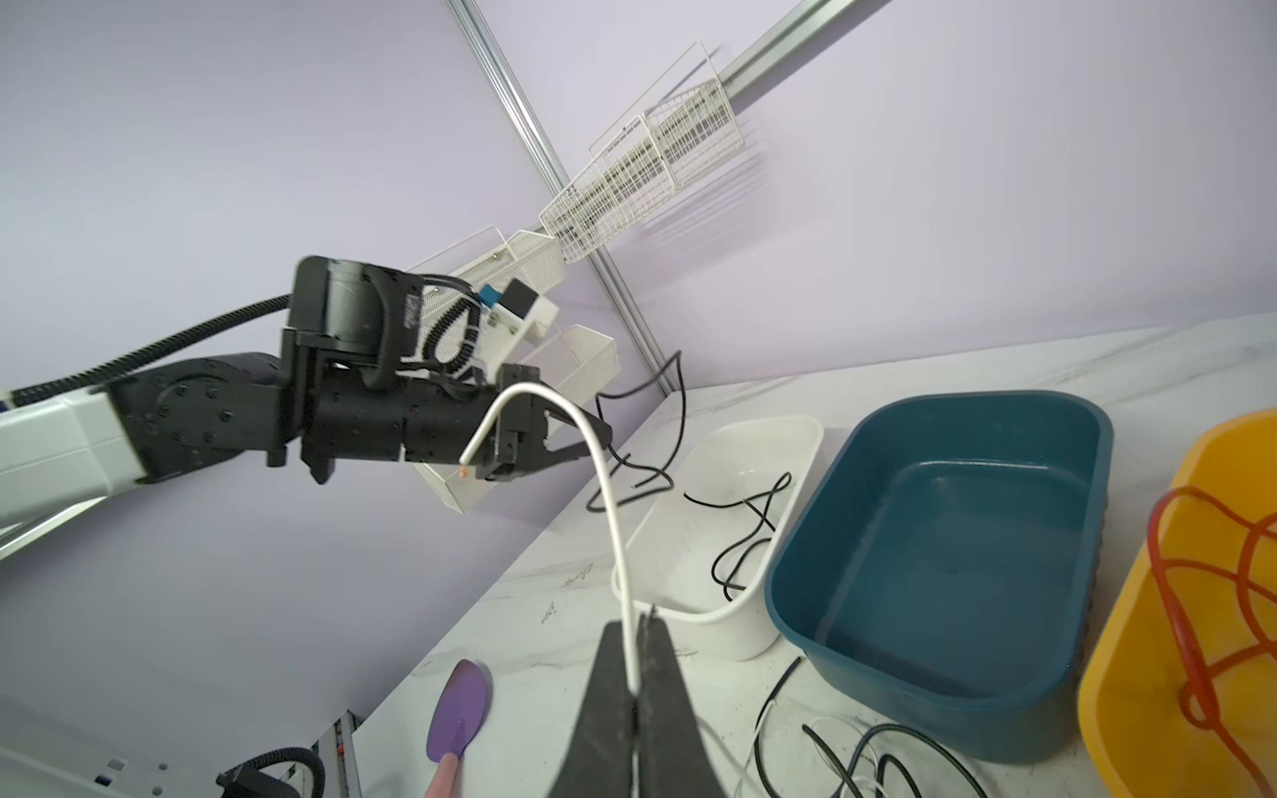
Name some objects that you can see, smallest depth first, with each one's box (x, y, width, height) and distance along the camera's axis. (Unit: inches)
1. blue plastic bin: [765, 392, 347, 371], 12.8 in
2. purple spatula: [426, 660, 62, 138], 18.8 in
3. white plastic bin: [627, 416, 197, 244], 19.1 in
4. white wire basket: [539, 43, 206, 220], 23.7 in

